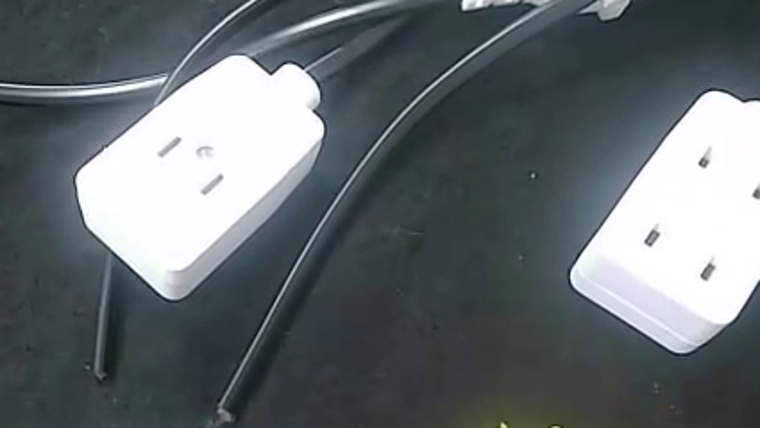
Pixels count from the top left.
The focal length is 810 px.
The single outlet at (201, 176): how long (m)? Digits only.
0.057
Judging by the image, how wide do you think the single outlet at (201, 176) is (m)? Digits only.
0.032
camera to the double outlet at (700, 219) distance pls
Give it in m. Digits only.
0.155
